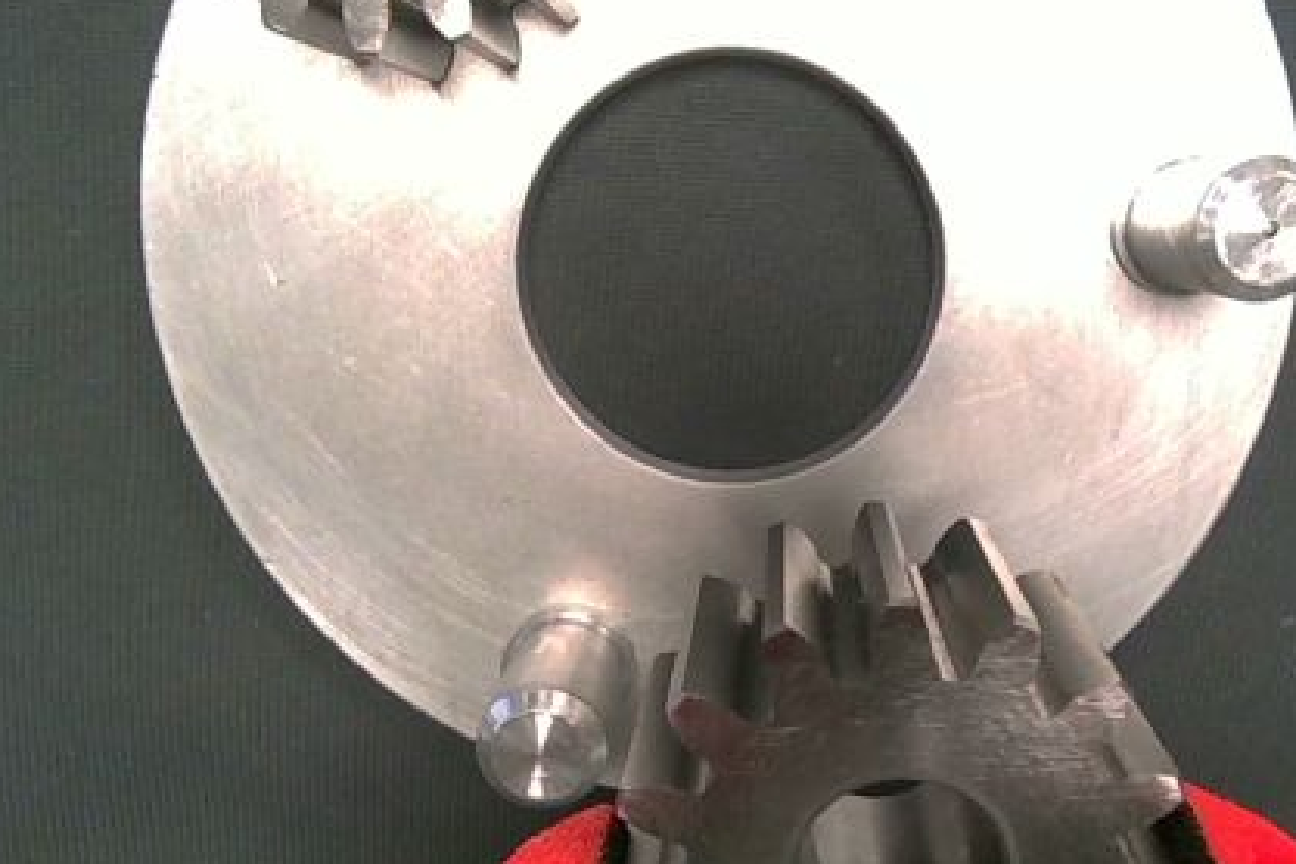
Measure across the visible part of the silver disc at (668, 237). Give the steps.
True size: about 13.5 cm
Endpoints: (156, 309), (1295, 150)
Size in the image = sqrt((1295 - 156)^2 + (309 - 150)^2) = 1150 px
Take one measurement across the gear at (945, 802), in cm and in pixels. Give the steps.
True size: about 3.8 cm
Endpoints: (623, 812), (1179, 795)
Size in the image = sqrt((1179 - 623)^2 + (812 - 795)^2) = 556 px
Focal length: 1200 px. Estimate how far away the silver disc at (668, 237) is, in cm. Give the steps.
Distance = focal length * true size / size in the image = 1200 * 13.5 / 1150 = 14.1 cm
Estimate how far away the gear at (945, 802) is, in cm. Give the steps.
Distance = focal length * true size / size in the image = 1200 * 3.8 / 556 = 8.2 cm
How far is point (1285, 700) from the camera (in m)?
0.166
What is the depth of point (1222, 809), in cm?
8.4
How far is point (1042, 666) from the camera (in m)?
0.086
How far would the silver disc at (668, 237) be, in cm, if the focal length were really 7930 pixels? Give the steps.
Distance = focal length * true size / size in the image = 7930 * 13.5 / 1150 = 93.1 cm
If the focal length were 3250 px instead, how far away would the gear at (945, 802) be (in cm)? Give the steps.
Distance = focal length * true size / size in the image = 3250 * 3.8 / 556 = 22.2 cm
